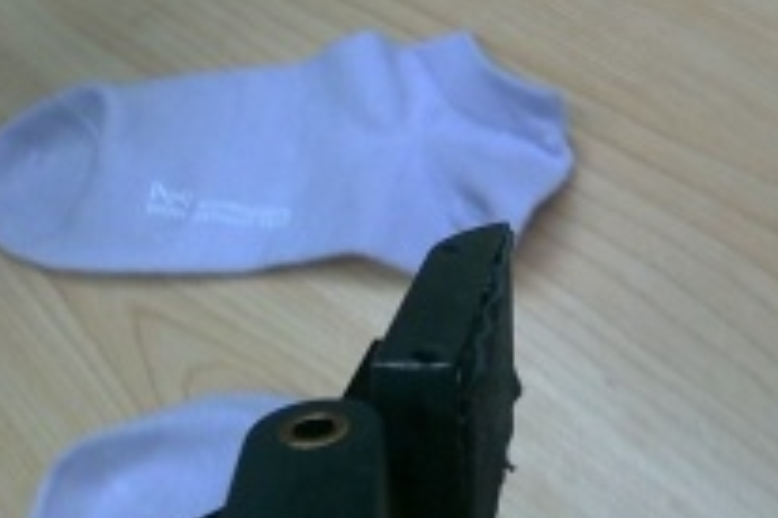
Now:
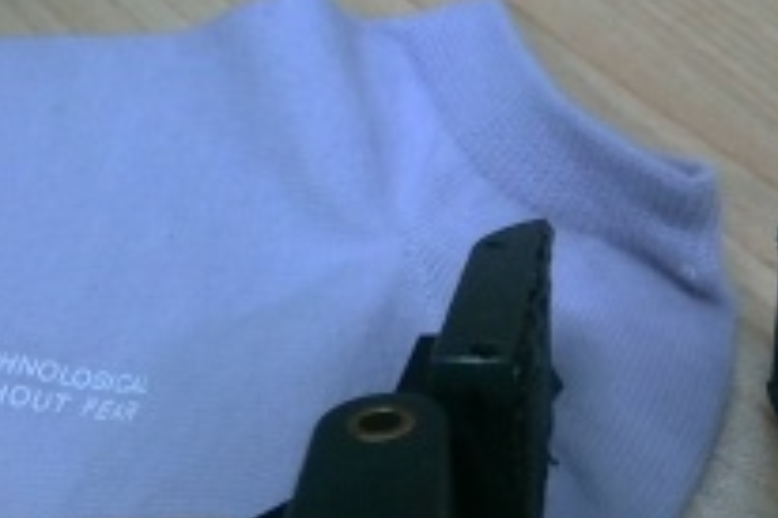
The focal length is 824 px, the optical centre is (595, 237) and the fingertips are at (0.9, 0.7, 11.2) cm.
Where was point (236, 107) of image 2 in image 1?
[331, 88]
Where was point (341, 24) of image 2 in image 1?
[387, 47]
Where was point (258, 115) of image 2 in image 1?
[343, 89]
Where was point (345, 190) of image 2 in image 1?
[384, 115]
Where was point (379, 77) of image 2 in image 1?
[405, 70]
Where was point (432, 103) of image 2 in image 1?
[432, 80]
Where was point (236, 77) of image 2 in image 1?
[330, 74]
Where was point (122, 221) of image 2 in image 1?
[274, 146]
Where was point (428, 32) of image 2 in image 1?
[433, 50]
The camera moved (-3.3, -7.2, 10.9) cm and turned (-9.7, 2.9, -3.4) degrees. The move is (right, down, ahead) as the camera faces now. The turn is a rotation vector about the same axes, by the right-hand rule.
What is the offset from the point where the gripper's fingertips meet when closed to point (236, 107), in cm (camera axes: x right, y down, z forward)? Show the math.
In image 1: (331, 88)
Lens distortion: small
With the camera's turn undone = (331, 88) rotated by (9.7, -2.9, 3.4) degrees = (284, -84)
Parallax in y = -84 - 107 = -191 px
Pixels from centre = -84 - 237 = -321 px
Depth = (focal length · move down - pixels from centre · move ahead) / parallax = (824 · (-7.2) - (-321) · 10.9) / (-191) = (-5932.8 - (-3498.9)) / (-191) = -2433.9 / (-191) = 12.7 cm
Right of the camera = (x - centre x) · depth / focal length = (236 - 595) · 12.7 / 824 = -5.5 cm
Down from the camera = (y - centre y) · depth / focal length = (107 - 237) · 12.7 / 824 = -2.0 cm
From the fingertips = (right, down, depth) - fingertips = (-5.5, -2.0, 12.7) - (0.9, 0.7, 11.2) = (-6.4, -2.7, 1.5) cm
Between the fingers? no
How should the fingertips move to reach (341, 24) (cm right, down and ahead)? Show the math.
In image 1: (387, 47)
Lens distortion: small
With the camera's turn undone = (387, 47) rotated by (9.7, -2.9, 3.4) degrees = (345, -126)
Parallax in y = -126 - 24 = -150 px
Pixels from centre = -126 - 237 = -363 px
Depth = (focal length · move down - pixels from centre · move ahead) / parallax = (824 · (-7.2) - (-363) · 10.9) / (-150) = (-5932.8 - (-3956.7)) / (-150) = -1976.1 / (-150) = 13.2 cm
Right of the camera = (x - centre x) · depth / focal length = (341 - 595) · 13.2 / 824 = -4.1 cm
Down from the camera = (y - centre y) · depth / focal length = (24 - 237) · 13.2 / 824 = -3.4 cm
From the fingertips = (right, down, depth) - fingertips = (-4.1, -3.4, 13.2) - (0.9, 0.7, 11.2) = (-5.0, -4.1, 2.0) cm
Between the fingers? no
